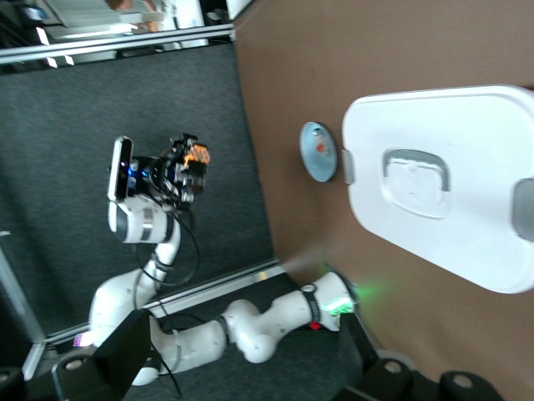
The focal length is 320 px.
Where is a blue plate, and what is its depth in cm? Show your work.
Pixel: (318, 146)
Edge pixels: (311, 122), (325, 180)
Span in pixels = √((325 - 311)² + (180 - 122)²) = 60 px
True span ≈ 18.0 cm
Depth = focal length · true span / span in pixels = 320 · 18.0 / 60 = 96.0 cm
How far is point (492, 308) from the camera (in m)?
0.570
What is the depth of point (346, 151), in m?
0.584
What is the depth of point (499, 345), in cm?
57.8
